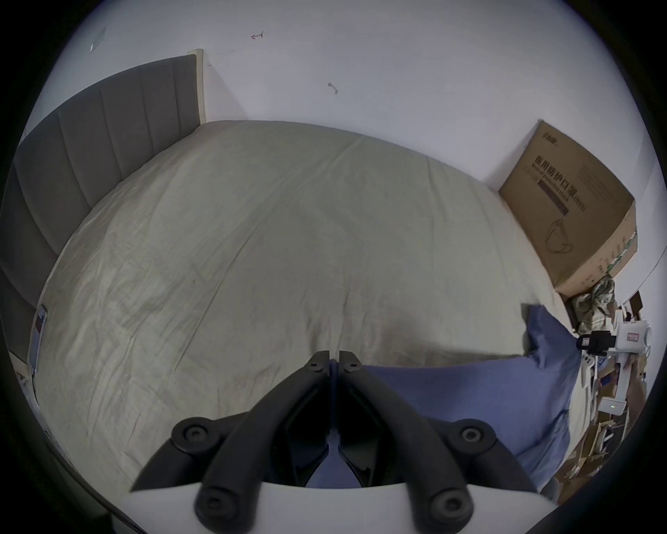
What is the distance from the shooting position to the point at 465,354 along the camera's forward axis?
22.0cm

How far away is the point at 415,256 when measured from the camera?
0.997 ft

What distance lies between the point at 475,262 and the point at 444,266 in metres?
0.100

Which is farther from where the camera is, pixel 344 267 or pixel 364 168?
pixel 364 168

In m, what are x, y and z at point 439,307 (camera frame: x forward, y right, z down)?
(0.257, 0.154, 0.058)

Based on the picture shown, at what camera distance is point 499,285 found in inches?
12.41

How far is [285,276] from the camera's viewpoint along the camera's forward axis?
0.238 metres

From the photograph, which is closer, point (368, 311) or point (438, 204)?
point (368, 311)

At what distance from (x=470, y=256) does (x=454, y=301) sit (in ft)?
0.466

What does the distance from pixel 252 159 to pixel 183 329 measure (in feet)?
1.331

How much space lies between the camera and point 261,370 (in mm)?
172

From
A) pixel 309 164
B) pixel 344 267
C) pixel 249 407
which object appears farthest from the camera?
pixel 309 164

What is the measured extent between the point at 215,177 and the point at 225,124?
0.509 m

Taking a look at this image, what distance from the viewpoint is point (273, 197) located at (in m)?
0.324

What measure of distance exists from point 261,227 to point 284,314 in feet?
0.460

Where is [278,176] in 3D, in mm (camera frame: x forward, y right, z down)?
(367, -114, -187)

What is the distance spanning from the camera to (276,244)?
0.265m

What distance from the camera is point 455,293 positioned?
27.7 centimetres

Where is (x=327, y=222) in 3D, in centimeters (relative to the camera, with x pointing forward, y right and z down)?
(30.8, -1.1, -7.2)

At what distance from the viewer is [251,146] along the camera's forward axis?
44.8 cm

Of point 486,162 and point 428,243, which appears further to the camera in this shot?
point 486,162

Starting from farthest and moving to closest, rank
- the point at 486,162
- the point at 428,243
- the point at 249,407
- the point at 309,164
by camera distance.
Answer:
the point at 486,162 → the point at 309,164 → the point at 428,243 → the point at 249,407

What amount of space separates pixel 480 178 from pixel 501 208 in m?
0.233
